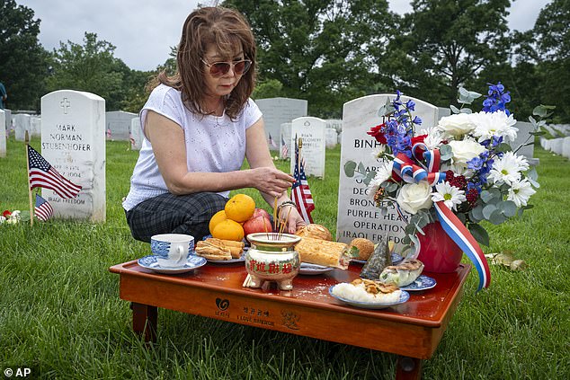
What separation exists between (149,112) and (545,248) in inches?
125

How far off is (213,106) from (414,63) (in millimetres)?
31086

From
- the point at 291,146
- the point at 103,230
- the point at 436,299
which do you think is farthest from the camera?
the point at 291,146

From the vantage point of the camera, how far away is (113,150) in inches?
551

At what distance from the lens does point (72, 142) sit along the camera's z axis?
4.66 m

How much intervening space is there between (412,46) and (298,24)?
24.9 ft

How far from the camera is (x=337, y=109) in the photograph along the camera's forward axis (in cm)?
3091

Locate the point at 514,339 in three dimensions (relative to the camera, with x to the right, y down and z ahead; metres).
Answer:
(1.04, 0.68, 2.35)

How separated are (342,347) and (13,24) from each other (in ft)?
153

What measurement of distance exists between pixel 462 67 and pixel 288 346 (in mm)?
33316

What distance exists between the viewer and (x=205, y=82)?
2.76m

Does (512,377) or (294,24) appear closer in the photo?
(512,377)

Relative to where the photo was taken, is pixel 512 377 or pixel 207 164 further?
pixel 207 164

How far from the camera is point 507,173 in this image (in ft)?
6.86

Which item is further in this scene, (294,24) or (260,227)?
(294,24)

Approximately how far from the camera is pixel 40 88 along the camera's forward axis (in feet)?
129

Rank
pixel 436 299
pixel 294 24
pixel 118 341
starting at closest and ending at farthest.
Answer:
pixel 436 299, pixel 118 341, pixel 294 24

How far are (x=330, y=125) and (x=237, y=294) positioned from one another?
24017 mm

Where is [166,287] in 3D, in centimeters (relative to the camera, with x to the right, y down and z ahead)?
(-45, 37, 196)

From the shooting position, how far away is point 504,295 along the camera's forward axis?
287 centimetres

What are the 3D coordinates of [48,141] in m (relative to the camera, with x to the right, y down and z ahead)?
(-2.19, -0.45, 4.78)

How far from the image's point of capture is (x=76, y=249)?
3.60 metres

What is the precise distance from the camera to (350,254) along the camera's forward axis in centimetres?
230
